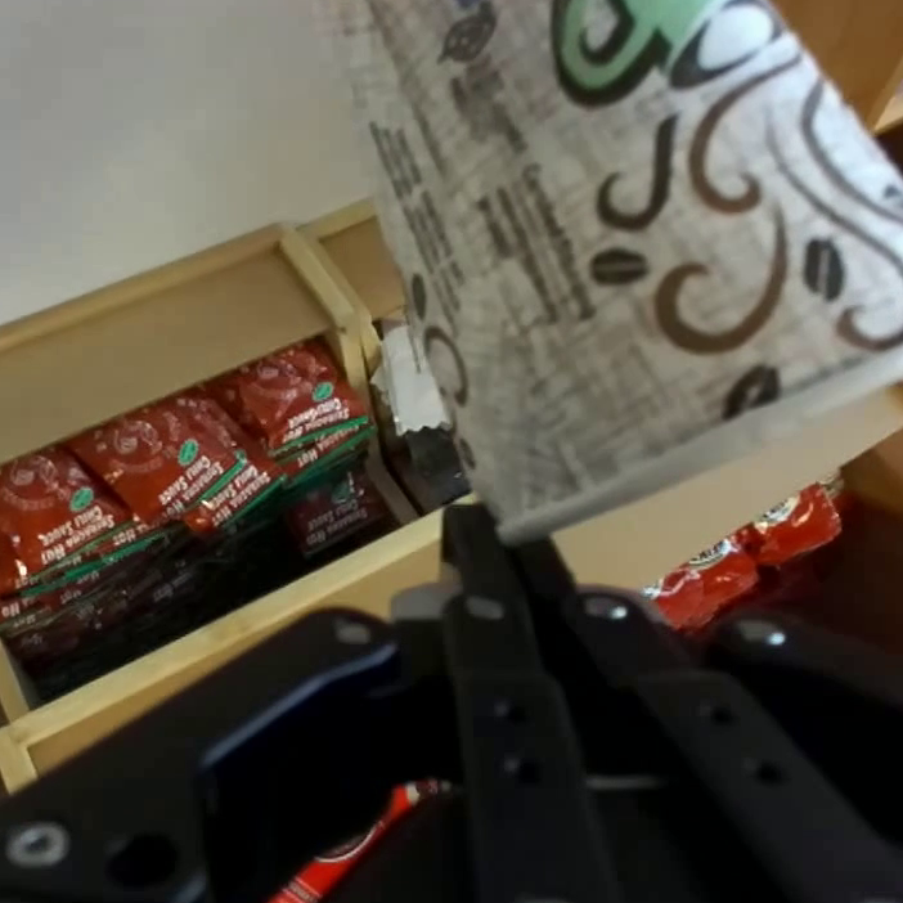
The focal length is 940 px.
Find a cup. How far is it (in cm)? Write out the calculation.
Position in the image: (683, 270)
Edge pixels: (403, 279), (842, 103)
Apparent size = √((842 - 403)² + (279 - 103)²) = 473 px
Real size ≈ 6.3 cm
Depth = focal length × real size / apparent size = 940 × 6.3 / 473 = 12.5 cm
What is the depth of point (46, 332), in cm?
33.4
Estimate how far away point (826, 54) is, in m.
0.303
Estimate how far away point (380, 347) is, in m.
0.345
